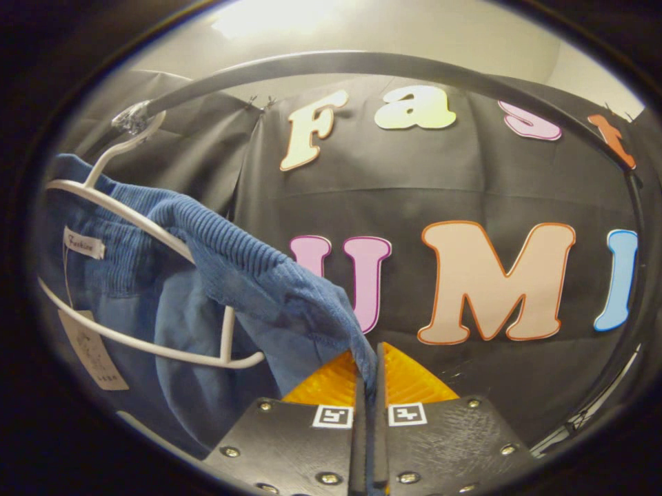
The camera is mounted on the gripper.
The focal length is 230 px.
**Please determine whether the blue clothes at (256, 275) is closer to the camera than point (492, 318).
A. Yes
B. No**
A

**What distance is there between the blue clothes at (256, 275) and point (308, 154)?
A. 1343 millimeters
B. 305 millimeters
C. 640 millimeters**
C

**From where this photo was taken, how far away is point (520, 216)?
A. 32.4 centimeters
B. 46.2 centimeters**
A

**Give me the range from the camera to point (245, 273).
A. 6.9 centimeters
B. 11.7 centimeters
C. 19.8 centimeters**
B

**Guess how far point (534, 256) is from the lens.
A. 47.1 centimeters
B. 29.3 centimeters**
B

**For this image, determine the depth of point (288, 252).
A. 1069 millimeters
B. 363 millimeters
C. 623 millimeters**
C

